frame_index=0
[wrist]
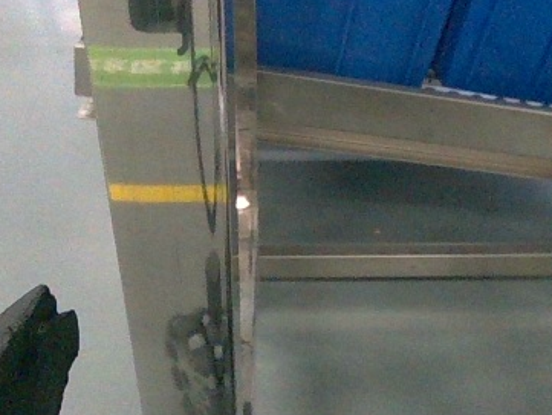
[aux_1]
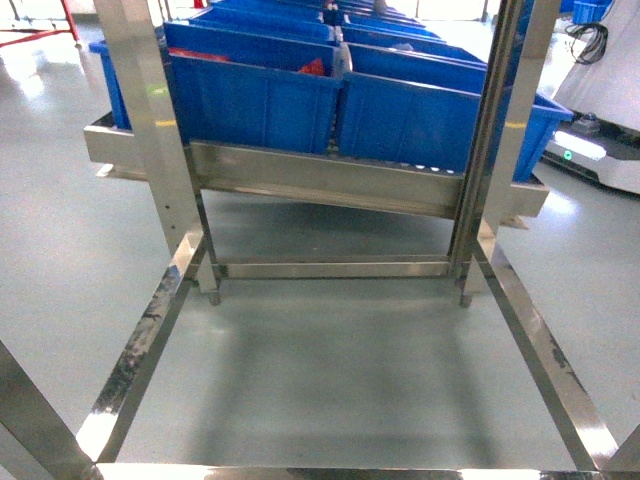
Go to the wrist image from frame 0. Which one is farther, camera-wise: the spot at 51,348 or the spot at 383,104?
I think the spot at 383,104.

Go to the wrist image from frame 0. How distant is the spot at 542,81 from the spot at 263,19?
It's about 414 millimetres.

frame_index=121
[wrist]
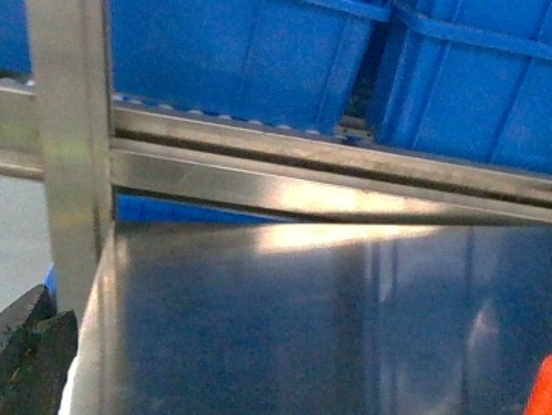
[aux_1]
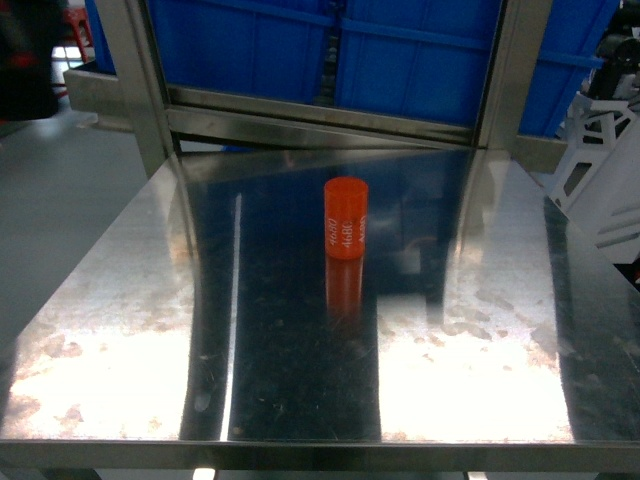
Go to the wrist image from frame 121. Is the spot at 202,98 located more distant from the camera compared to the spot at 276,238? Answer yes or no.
yes

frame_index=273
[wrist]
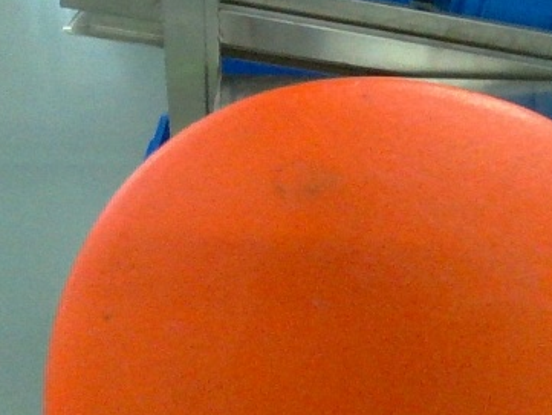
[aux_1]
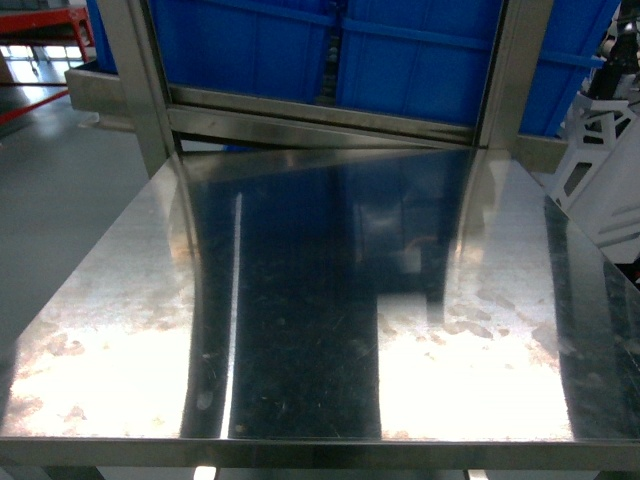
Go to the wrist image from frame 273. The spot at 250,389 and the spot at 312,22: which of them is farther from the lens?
the spot at 312,22

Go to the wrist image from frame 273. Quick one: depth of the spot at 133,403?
About 65 millimetres from the camera.

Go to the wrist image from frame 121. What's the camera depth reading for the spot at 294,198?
About 646 millimetres from the camera.

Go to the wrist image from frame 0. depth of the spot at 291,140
I'd say 866 millimetres.

